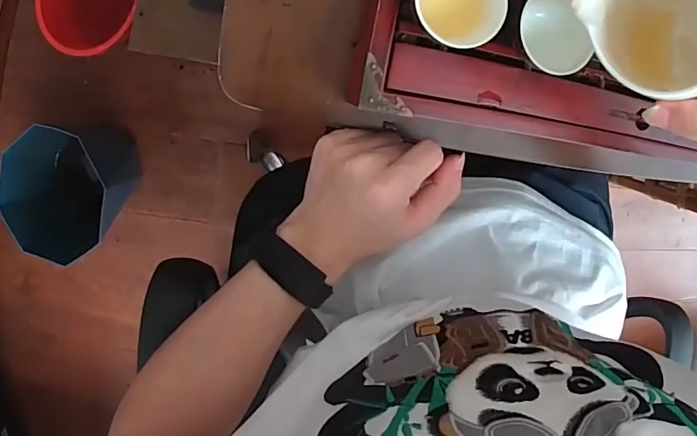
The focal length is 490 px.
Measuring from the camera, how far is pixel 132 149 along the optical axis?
96.6 centimetres

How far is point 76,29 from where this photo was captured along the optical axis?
76.4cm

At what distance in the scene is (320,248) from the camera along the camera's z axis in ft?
1.06

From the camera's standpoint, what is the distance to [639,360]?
0.929 ft

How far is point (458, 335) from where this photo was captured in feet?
0.99

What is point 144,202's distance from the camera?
987 millimetres

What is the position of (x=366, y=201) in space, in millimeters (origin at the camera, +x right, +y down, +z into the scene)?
(11, -10, 295)

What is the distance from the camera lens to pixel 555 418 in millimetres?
212

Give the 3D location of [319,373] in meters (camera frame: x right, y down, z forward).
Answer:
(-0.022, 0.103, 0.314)

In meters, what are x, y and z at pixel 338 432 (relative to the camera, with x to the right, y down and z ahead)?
(-0.009, 0.112, 0.238)

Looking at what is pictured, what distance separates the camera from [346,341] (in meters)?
0.34

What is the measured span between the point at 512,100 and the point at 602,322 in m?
0.25

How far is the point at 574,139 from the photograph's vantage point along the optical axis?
0.32 metres
